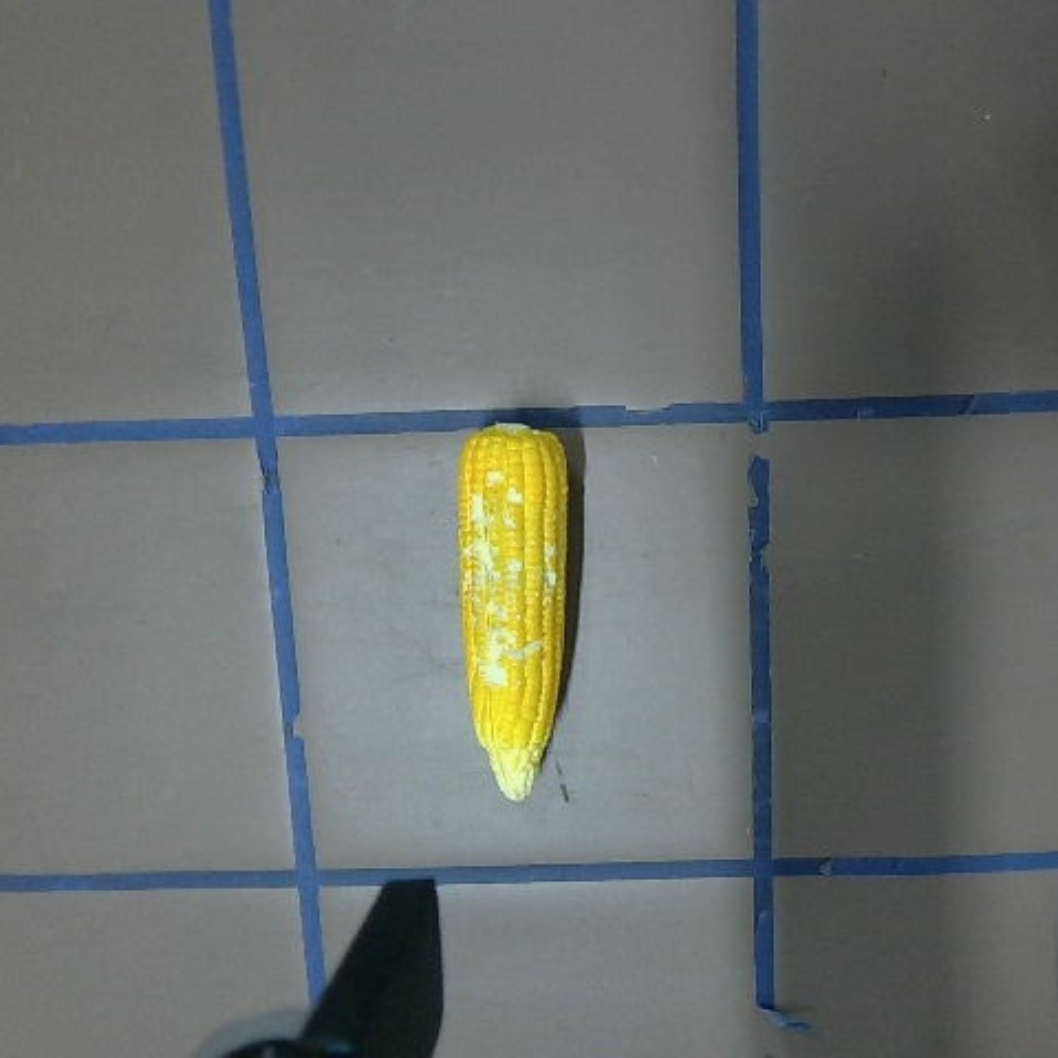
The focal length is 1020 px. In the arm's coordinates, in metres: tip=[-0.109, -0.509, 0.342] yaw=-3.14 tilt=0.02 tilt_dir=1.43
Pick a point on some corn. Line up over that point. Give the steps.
Corn: pixel (512, 534)
Going straight down, the gripper lands at: (695, 556)
Gap right in the image ~ -0.082 m
Gap up in the image ~ 0.019 m
Image right, in the arm's axes = (cos(yaw), sin(yaw)) = (cos(-3.14), sin(-3.14)) = (-1.000, -0.002)
Image up, in the arm's axes = (-sin(yaw), cos(yaw)) = (0.002, -1.000)
Move = gap right * image right + gap up * image up = -0.082 * (-1.000, -0.002) + 0.019 * (0.002, -1.000) = (0.082, -0.019) m
Goal = tip + move = (-0.109, -0.509) + (0.082, -0.019) = (-0.027, -0.528) m
Length of the move = sqrt(0.082**2 + (-0.019)**2) = 0.084 m
Lined up before the move (within 0.02 m)? 0.084 >= 0.02, so no
